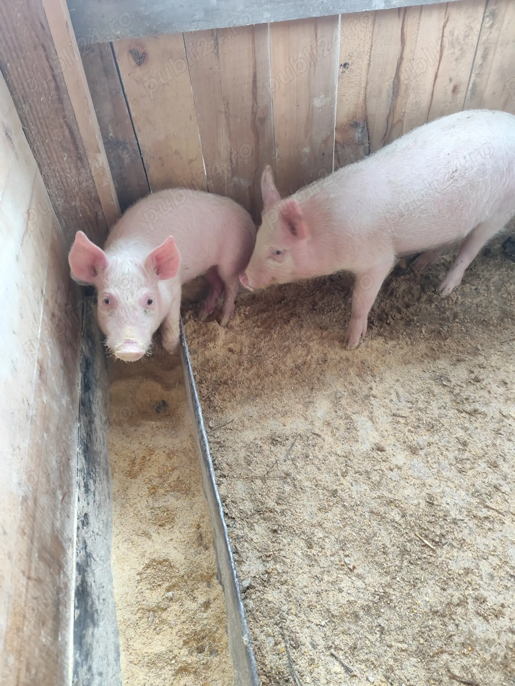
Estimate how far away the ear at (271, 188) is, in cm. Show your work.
Edge pixels: (268, 165), (272, 207)
Actual span ≈ 9.8 cm
Span in the image = sqrt((272 - 268)^2 + (207 - 165)^2) = 42 px
Focal length ≈ 460 px
Distance = focal length * actual span / span in the image = 460 * 9.8 / 42 = 107.3 cm
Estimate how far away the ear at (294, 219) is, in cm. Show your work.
Edge pixels: (284, 201), (303, 239)
Actual span ≈ 9.2 cm
Span in the image = sqrt((303 - 284)^2 + (239 - 201)^2) = 42 px
Distance = focal length * actual span / span in the image = 460 * 9.2 / 42 = 100.8 cm
